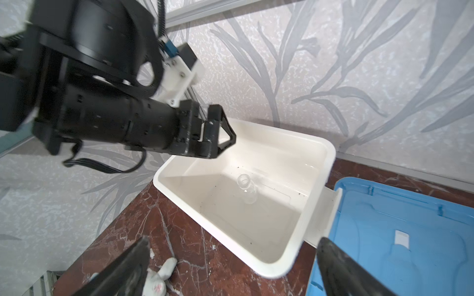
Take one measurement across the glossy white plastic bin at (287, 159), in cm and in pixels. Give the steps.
True size ≈ 23.7 cm
Edges: (214, 236), (301, 133)
Size in the image = √((301 − 214)² + (236 − 133)²) = 135 px
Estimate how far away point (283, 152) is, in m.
0.383
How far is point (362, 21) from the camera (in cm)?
29.7
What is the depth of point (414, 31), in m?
0.270
